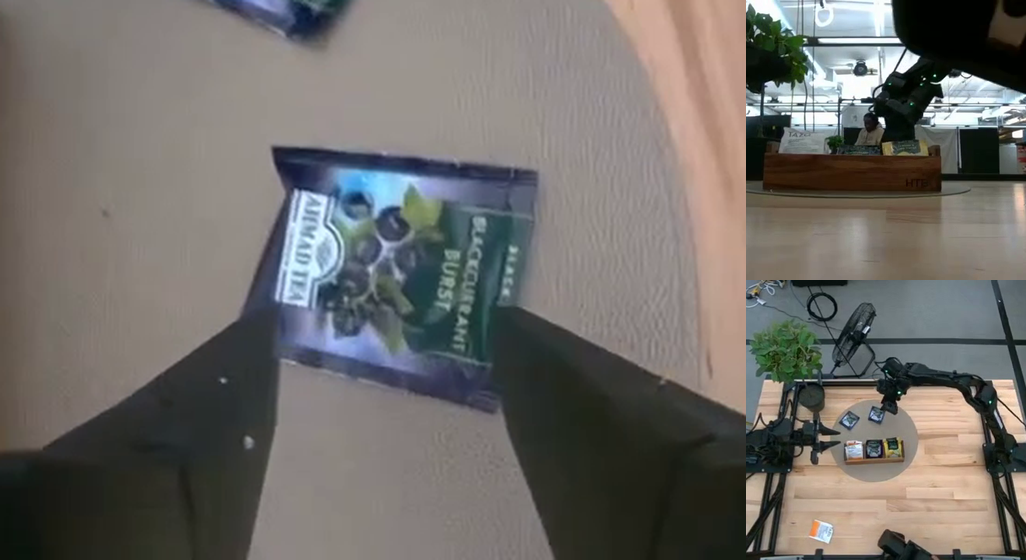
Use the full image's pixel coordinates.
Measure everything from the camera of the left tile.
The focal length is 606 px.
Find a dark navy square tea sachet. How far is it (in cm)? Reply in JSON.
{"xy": [400, 277], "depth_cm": 16.9}
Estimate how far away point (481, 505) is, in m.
0.16
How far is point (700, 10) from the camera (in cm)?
16.8
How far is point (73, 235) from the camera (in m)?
0.21
